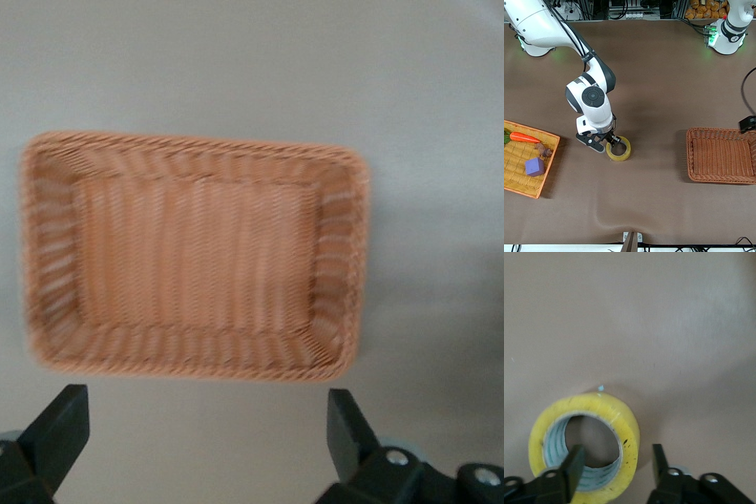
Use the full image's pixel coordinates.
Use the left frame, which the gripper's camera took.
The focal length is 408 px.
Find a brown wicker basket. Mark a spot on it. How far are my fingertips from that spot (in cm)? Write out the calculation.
Where the fingertips would meet: pixel (208, 410), depth ~ 16.4 cm
Brown wicker basket: pixel (194, 258), depth ~ 46.7 cm
Ahead = object depth - fingertip depth = 46.7 - 16.4 = 30.3 cm
Right of the fingertips ~ -3.5 cm
Down from the fingertips ~ -6.1 cm
Straight-line distance = sqrt(ahead**2 + right**2 + down**2) = sqrt(30.3**2 + (-3.5)**2 + (-6.1)**2) = 31.1 cm
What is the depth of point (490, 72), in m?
0.456
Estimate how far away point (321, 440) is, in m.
0.510
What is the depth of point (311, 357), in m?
0.449
